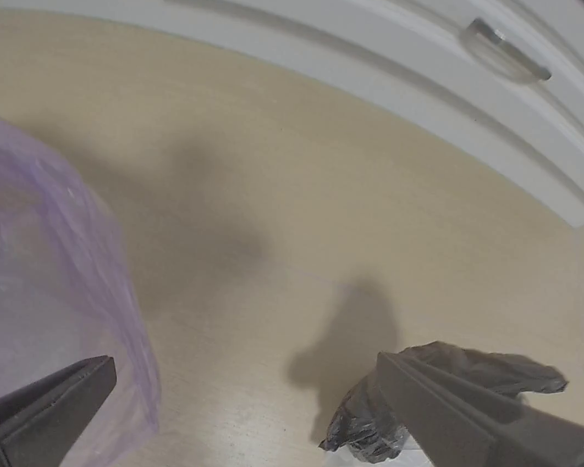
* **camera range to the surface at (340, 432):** 0.172 meters
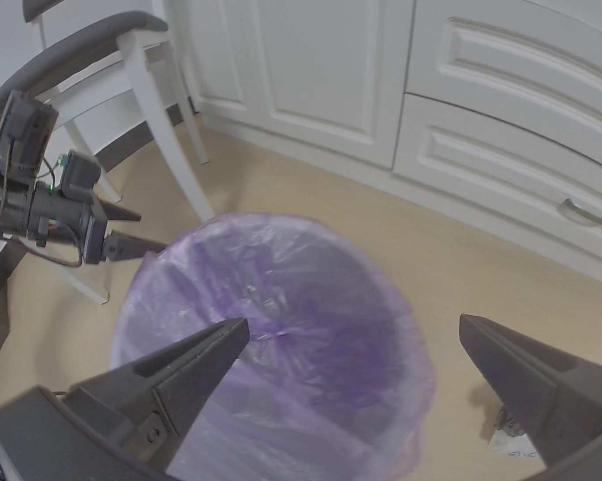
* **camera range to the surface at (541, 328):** 0.277 meters
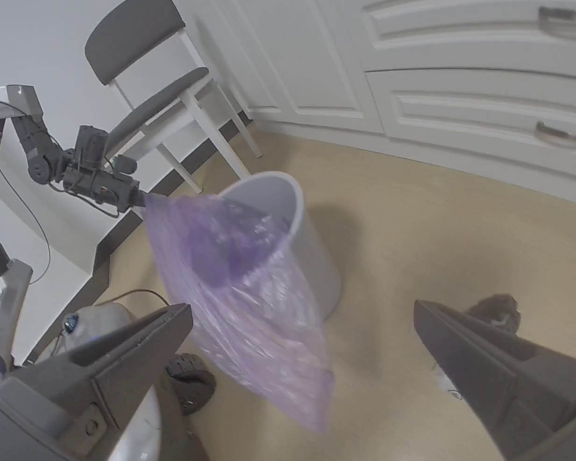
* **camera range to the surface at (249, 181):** 0.440 meters
